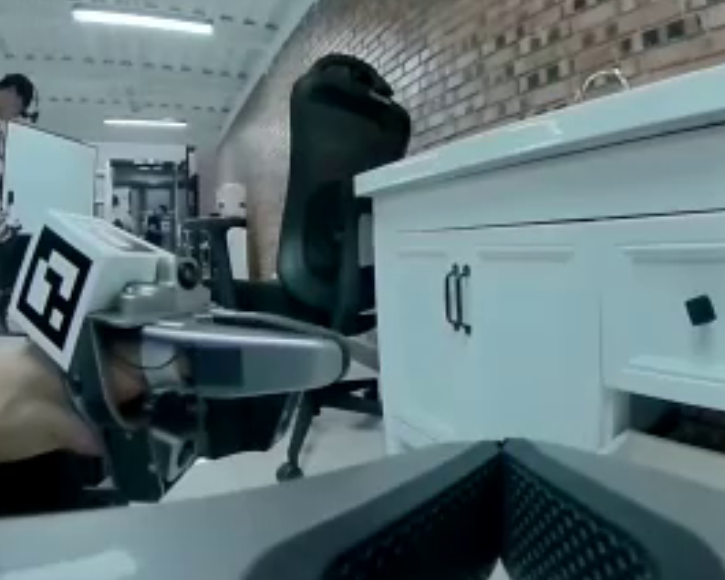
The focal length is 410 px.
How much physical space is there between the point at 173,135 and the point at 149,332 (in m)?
5.674

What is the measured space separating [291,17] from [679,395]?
421.7cm

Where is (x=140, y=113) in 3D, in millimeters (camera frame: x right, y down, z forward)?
(-2876, -2081, 4941)

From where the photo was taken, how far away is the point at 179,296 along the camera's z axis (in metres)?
0.270

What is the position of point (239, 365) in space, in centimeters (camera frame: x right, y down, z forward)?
(-6.3, 3.8, 21.7)

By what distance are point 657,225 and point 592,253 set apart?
0.333 feet

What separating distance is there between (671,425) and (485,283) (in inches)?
15.94

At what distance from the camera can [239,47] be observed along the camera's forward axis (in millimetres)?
4203

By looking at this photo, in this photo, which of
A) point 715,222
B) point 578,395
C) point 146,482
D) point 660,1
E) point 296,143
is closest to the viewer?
point 146,482

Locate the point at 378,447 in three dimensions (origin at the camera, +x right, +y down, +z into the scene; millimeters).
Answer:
(36, 493, 1295)

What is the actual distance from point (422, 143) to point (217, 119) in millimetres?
4146

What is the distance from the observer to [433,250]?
806mm

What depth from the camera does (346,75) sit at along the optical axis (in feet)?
3.713

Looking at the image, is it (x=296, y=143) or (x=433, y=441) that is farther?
(x=296, y=143)

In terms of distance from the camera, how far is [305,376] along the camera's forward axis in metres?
0.219

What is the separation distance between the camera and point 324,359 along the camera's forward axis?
0.221 metres

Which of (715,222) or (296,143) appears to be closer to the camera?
(715,222)

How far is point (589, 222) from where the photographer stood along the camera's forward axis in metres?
0.460

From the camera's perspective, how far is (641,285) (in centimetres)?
40.1

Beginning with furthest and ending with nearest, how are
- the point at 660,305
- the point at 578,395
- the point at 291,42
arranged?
the point at 291,42 > the point at 578,395 > the point at 660,305

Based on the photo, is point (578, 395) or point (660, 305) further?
point (578, 395)

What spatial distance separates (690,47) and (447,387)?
3.002 feet

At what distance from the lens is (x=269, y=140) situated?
13.822 ft
